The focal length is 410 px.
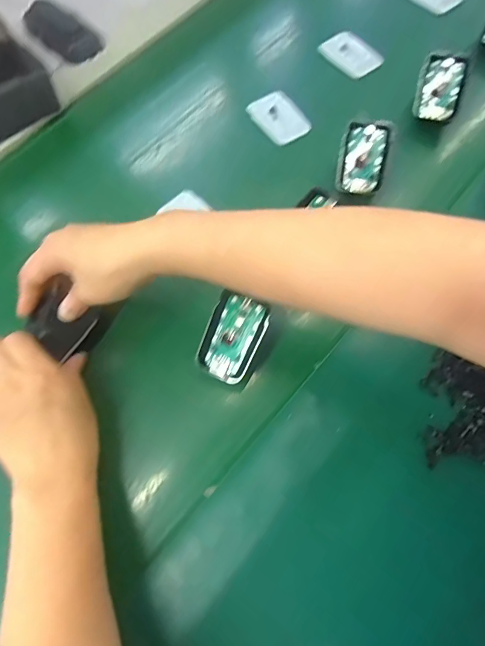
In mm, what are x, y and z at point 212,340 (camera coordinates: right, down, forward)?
(-25, 15, 333)

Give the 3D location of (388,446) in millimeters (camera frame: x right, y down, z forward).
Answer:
(116, 98, 320)

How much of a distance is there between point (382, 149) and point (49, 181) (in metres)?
0.467

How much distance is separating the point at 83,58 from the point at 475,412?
56.6cm

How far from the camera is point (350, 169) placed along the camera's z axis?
1.312ft

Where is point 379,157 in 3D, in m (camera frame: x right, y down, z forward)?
(0.130, -0.156, 0.399)

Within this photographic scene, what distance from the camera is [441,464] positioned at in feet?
1.019

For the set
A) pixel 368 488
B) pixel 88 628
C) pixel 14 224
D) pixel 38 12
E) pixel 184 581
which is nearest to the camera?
pixel 88 628

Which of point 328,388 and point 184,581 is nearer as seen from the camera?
point 184,581

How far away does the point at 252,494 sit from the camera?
306 mm

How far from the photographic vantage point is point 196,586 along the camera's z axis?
27.4cm

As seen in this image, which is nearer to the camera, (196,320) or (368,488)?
(368,488)

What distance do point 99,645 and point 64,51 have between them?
0.594 m

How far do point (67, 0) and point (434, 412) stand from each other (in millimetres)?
676

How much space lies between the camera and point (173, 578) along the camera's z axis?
27.8 cm

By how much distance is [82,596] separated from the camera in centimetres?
22.7

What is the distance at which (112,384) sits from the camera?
1.132 ft

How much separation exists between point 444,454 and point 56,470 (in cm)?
28.2

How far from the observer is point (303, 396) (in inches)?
13.30

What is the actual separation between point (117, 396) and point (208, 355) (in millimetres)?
86

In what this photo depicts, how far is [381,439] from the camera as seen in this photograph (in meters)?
0.322

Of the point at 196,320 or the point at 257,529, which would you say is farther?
the point at 196,320

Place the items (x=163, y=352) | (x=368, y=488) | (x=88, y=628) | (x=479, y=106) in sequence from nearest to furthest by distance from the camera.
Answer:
(x=88, y=628) < (x=368, y=488) < (x=163, y=352) < (x=479, y=106)
